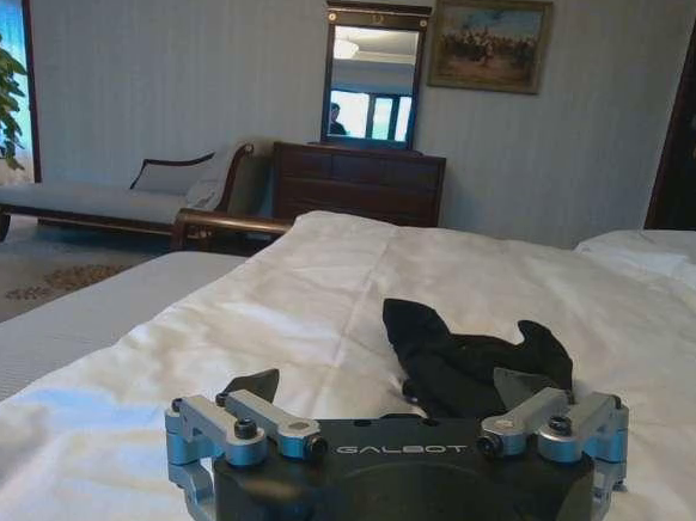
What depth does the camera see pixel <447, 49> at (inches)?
Close to 133 in.
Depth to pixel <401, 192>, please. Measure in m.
3.16 m.
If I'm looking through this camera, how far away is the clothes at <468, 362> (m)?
Its depth is about 0.50 m.
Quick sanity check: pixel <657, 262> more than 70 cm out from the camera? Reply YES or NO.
YES.
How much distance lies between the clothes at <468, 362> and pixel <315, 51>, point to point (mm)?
Straight line: 3444 mm.
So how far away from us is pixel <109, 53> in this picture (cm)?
The depth is 371 cm.
